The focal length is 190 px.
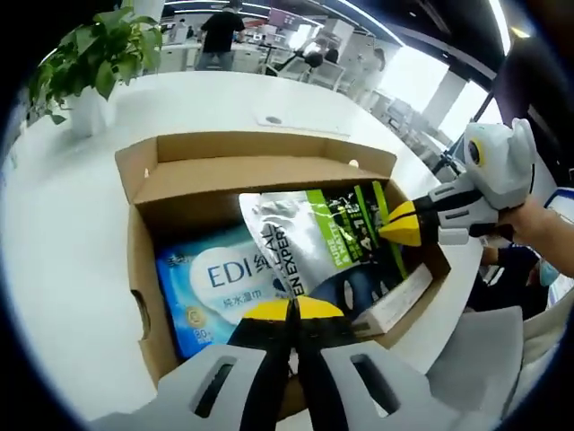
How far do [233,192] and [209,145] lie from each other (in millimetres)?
151

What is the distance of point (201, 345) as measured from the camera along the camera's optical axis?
10.6cm

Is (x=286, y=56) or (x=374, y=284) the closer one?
(x=374, y=284)

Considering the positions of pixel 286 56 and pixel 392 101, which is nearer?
pixel 286 56

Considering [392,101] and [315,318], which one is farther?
[392,101]

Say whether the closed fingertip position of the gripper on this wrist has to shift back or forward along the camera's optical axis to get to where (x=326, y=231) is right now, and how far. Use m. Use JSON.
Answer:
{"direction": "forward", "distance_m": 0.036}

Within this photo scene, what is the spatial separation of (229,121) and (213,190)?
316 mm

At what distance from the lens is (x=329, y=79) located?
7.985 feet

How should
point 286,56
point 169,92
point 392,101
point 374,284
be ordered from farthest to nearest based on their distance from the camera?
point 392,101 → point 286,56 → point 169,92 → point 374,284

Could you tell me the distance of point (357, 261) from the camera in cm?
16.3

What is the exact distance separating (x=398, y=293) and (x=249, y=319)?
149 mm

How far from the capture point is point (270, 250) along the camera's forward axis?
0.13 m

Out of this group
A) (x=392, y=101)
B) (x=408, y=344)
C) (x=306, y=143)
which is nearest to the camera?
(x=408, y=344)

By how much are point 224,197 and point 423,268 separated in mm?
235

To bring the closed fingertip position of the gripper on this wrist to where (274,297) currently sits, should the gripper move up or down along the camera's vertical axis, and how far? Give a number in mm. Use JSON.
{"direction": "down", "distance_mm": 20}

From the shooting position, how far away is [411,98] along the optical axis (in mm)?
3544

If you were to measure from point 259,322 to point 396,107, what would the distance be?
5069 mm

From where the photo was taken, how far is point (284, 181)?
0.16 metres

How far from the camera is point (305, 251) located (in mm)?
142

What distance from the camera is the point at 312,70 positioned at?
2266mm

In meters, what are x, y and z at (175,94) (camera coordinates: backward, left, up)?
(-0.401, 0.356, 0.357)

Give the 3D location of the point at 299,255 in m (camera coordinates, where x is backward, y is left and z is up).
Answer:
(-0.138, -0.004, -0.031)

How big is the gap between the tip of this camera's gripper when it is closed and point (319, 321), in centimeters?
5.0

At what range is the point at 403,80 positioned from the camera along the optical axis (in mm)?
3519

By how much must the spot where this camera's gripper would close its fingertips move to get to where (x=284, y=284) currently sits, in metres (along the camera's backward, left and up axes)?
(-0.006, 0.004, 0.000)

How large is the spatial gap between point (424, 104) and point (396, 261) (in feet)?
17.24

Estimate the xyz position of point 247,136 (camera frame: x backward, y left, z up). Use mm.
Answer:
(-266, 72, 118)
